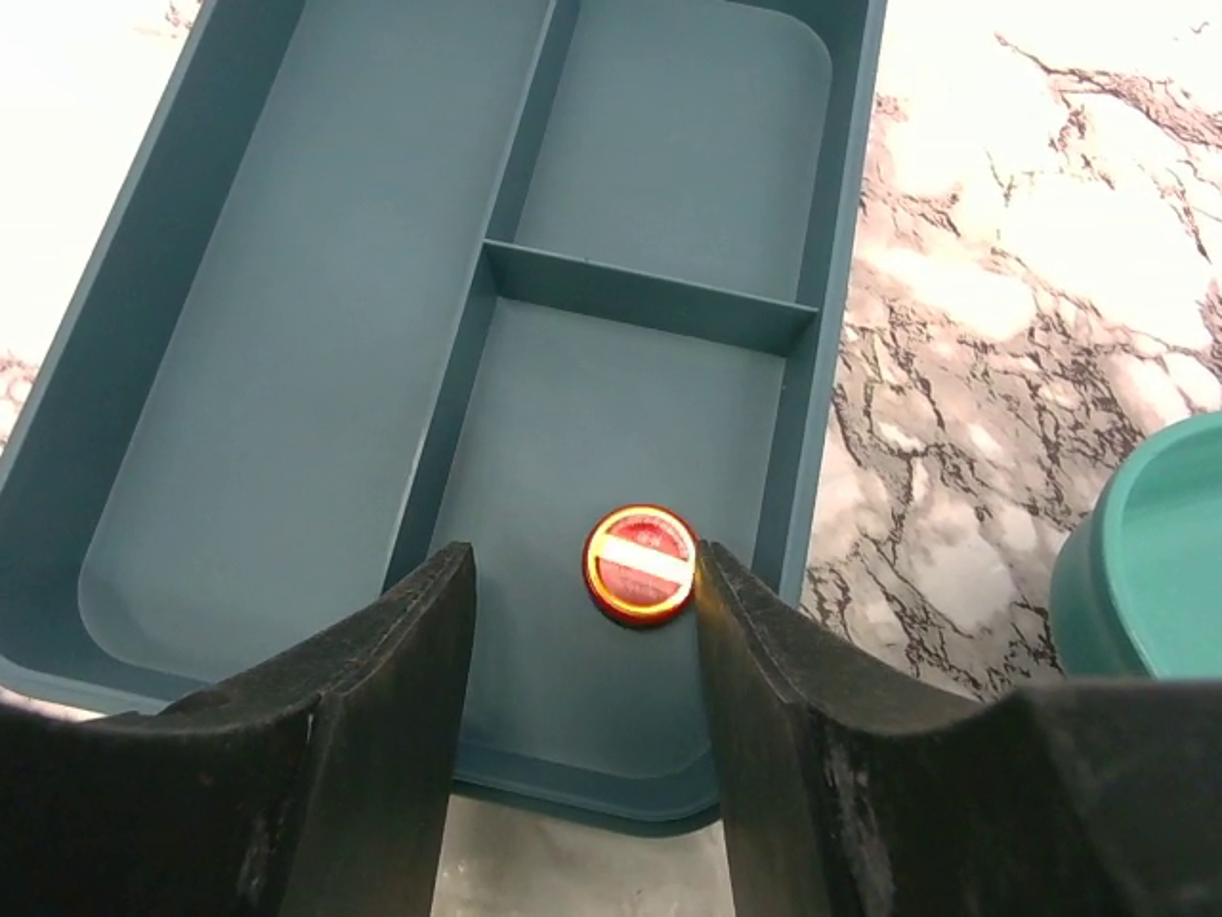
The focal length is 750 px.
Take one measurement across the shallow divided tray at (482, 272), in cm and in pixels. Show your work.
Actual span ≈ 15.6 cm
Opposite edges: (69, 313), (823, 425)
Span in pixels = sqrt((823 - 69)^2 + (425 - 313)^2) = 762 px
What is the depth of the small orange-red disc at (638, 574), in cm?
15.6
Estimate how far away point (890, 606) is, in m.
0.170
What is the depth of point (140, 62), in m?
0.199
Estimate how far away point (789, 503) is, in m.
0.149
